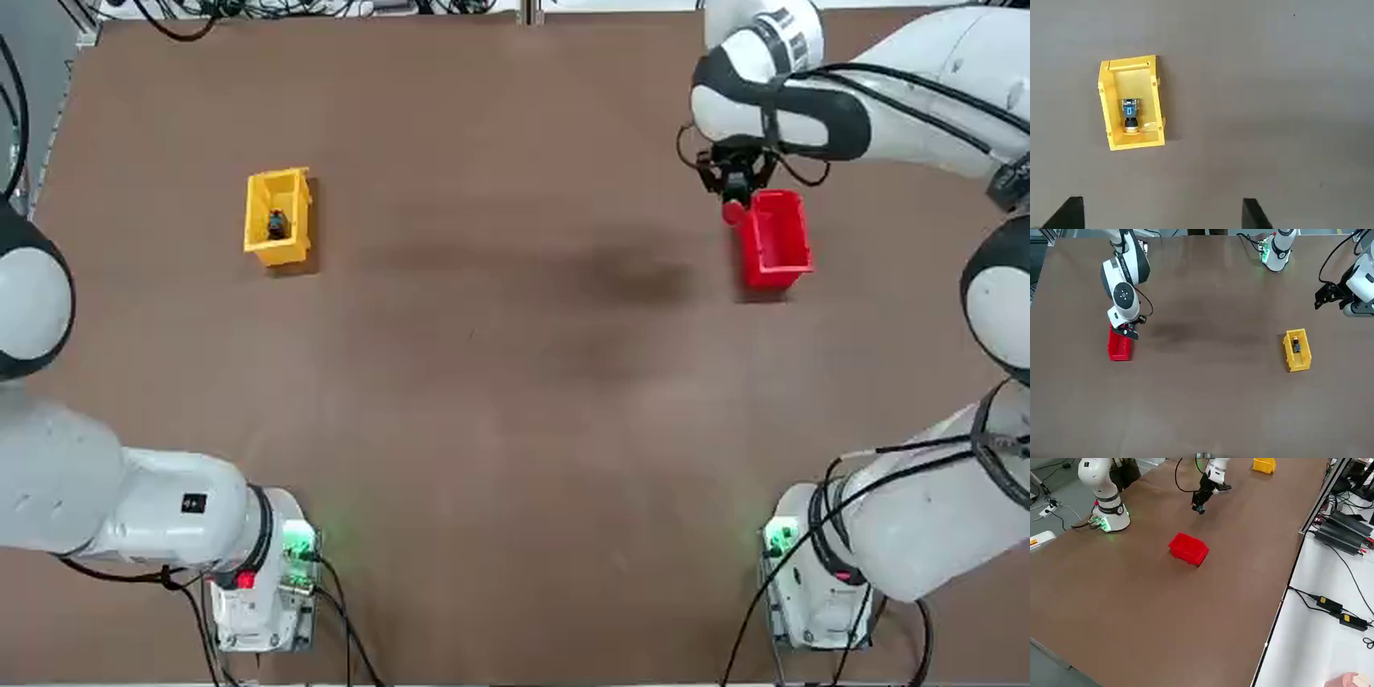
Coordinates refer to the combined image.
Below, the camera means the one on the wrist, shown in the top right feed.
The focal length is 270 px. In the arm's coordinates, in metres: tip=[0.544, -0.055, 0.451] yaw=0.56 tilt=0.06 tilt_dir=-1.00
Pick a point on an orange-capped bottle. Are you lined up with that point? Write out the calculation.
Orange-capped bottle: at (1129, 115)
Going straight down, the gripper lands at: (1178, 99)
Gap right in the image ≈ -0.102 m
Gap up in the image ≈ -0.028 m
Image right, in the arm's axes = (cos(yaw), sin(yaw)) = (cos(0.56), sin(0.56)) = (0.847, 0.531)
Image up, in the arm's axes = (-sin(yaw), cos(yaw)) = (-0.531, 0.847)
Move = gap right × image right + gap up × image up = -0.102 × (0.847, 0.531) + (-0.028) × (-0.531, 0.847) = (-0.072, -0.078) m
New position = tip + move = (0.544, -0.055) + (-0.072, -0.078) = (0.472, -0.133) m
Distance to move = √((-0.072)² + (-0.078)²) = 0.106 m
Lined up (within 0.02 m)? 0.106 ≥ 0.02, so no
